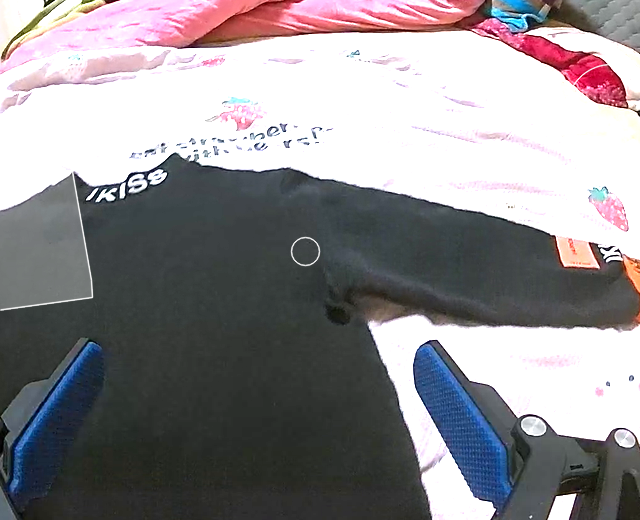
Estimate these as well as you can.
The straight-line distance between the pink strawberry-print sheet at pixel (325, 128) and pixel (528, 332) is 33.7 cm.
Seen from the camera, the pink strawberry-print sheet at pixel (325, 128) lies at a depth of 45.9 cm.
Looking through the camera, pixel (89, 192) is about 35.7 cm away.
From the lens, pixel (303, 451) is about 18.9 cm away.
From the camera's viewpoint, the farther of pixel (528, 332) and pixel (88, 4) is pixel (88, 4).
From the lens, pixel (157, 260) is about 29.1 cm away.
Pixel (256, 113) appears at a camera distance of 49.4 cm.
